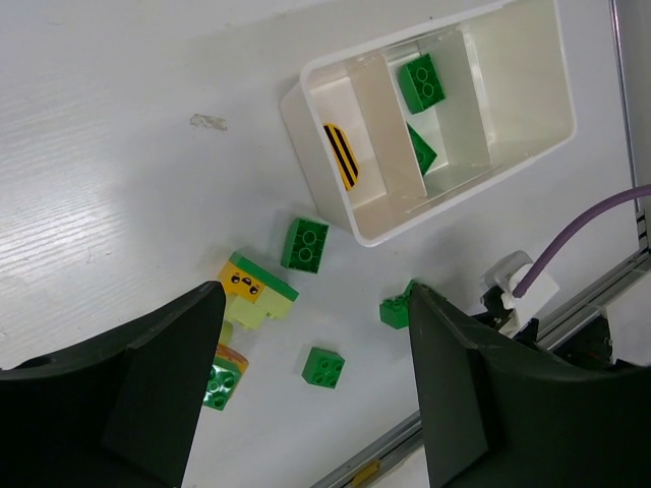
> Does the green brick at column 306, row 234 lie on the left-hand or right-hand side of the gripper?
left
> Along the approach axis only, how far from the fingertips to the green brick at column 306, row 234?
approximately 163 millimeters
